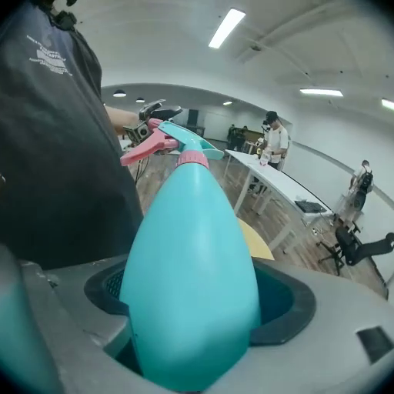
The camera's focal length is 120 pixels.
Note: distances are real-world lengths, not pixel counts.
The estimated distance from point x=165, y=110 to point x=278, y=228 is 2.28 metres.
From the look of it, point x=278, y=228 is 1.77 metres from the camera.
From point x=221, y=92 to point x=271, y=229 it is 4.11 metres.
